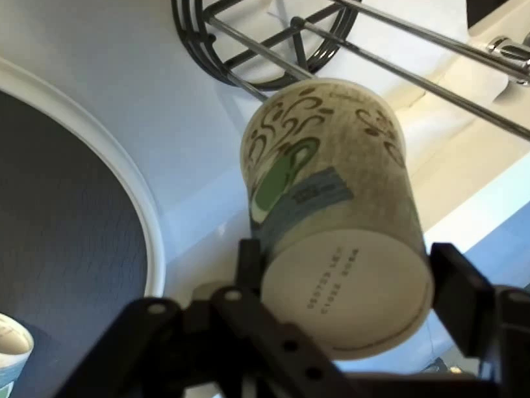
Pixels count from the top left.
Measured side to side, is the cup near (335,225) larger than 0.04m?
yep
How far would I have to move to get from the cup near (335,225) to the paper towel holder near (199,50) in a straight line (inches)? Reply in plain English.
Straight-line distance, the cup near (335,225) to the paper towel holder near (199,50): 10.8in.
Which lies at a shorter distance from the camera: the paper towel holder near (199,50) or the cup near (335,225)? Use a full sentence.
Of the paper towel holder near (199,50) and the cup near (335,225), nearest the camera position is the cup.
